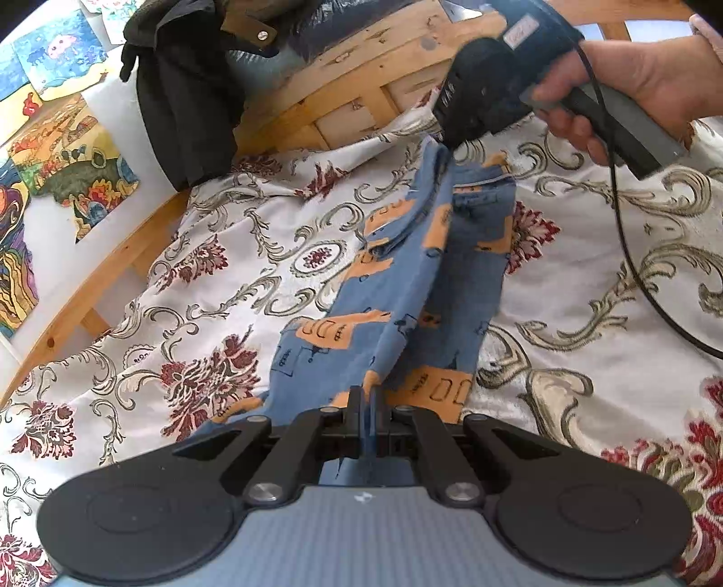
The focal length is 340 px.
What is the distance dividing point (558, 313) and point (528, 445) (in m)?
0.166

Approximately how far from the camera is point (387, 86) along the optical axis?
0.454m

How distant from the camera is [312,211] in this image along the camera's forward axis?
44.2 centimetres

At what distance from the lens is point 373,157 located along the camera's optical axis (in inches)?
16.62

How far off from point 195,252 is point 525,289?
17.70 inches

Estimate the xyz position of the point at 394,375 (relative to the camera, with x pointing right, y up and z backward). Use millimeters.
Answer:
(19, -45, -239)

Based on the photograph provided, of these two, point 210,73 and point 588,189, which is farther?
point 210,73

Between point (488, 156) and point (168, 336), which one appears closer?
point (488, 156)

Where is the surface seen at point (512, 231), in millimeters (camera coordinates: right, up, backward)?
(130, 72, -276)

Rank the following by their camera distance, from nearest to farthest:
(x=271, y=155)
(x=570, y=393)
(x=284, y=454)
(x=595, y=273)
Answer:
(x=284, y=454)
(x=570, y=393)
(x=595, y=273)
(x=271, y=155)

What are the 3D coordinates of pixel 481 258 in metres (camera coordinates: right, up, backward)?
(0.099, 0.046, -0.276)

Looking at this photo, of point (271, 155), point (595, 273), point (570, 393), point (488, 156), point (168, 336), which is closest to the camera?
point (570, 393)

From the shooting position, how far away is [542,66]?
11.6 cm

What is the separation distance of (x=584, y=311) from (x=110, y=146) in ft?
3.309

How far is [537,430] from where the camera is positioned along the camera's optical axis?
0.527 ft

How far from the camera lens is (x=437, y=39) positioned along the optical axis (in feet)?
1.120

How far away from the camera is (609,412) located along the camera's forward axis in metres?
0.142

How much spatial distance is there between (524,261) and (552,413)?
0.136 meters

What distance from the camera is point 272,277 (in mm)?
393

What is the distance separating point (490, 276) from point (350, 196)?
0.772ft

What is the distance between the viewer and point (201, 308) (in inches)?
17.12

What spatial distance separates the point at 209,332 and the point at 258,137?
530mm

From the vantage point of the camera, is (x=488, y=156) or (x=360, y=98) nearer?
(x=488, y=156)
